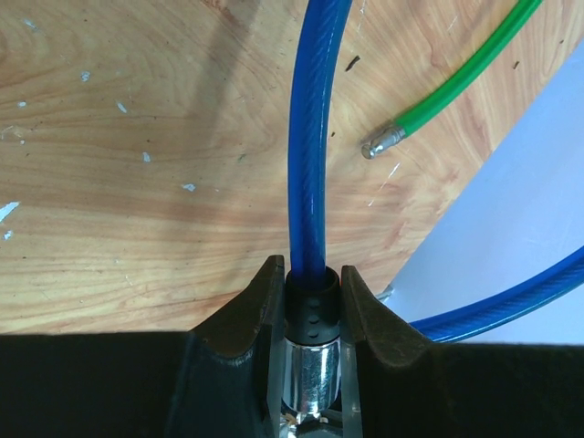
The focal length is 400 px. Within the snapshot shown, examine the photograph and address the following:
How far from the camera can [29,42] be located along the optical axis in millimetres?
93

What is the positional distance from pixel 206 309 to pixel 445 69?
216mm

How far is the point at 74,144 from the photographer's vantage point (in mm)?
115

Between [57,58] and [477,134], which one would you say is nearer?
[57,58]

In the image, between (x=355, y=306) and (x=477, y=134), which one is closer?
(x=355, y=306)

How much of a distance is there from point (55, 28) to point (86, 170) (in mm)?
42

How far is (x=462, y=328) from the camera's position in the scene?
0.495 ft

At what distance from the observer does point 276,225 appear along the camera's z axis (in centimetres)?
22.9

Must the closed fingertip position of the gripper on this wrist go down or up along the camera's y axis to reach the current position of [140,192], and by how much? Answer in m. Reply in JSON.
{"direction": "up", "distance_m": 0.030}

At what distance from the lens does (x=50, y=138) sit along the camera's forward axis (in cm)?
11.0

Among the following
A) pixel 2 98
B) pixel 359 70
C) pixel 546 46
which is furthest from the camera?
pixel 546 46

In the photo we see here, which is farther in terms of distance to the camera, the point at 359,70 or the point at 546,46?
the point at 546,46

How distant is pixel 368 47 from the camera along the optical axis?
0.18 metres

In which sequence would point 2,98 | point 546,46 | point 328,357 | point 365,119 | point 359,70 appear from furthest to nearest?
point 546,46 → point 365,119 → point 359,70 → point 328,357 → point 2,98

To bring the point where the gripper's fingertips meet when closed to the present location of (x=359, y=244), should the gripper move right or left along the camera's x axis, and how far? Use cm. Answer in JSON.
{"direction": "right", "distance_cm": 5.4}

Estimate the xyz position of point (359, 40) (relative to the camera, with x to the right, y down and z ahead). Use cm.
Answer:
(3.0, -7.9, 17.4)

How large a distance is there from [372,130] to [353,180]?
0.125 ft

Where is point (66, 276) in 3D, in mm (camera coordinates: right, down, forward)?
(-81, 21, 146)

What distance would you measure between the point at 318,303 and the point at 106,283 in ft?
0.29

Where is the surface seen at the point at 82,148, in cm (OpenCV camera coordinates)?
(-6.1, -2.1, 11.8)

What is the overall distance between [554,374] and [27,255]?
0.14 meters

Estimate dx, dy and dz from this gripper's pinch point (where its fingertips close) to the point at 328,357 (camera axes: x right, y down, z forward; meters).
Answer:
(0.004, 0.029, -0.011)

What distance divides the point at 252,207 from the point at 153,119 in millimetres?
81

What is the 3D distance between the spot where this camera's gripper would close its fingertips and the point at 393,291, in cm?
56.9

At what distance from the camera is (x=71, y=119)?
11.0 centimetres

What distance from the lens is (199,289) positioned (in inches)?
8.50

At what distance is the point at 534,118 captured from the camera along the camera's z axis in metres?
0.57
